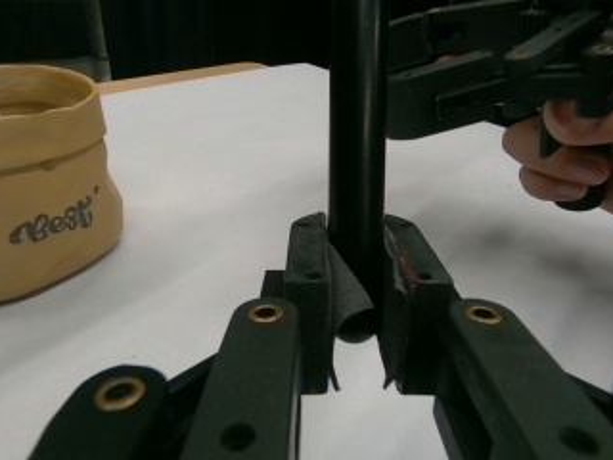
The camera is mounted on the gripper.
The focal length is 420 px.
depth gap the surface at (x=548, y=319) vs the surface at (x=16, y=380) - 6 centimeters
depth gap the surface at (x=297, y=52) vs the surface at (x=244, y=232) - 117 centimeters
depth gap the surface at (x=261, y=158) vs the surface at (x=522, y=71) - 18 centimeters
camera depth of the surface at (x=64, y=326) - 17 centimeters
